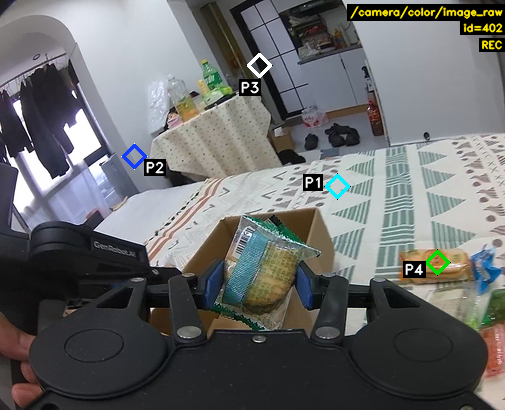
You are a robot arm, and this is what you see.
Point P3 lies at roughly 114.3 inches from the camera.
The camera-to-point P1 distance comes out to 19.5 inches.
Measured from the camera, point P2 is 61.5 inches away.
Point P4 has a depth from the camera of 8.1 inches.
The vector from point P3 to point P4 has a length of 134.2 inches.
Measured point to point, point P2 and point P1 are 61.9 inches apart.
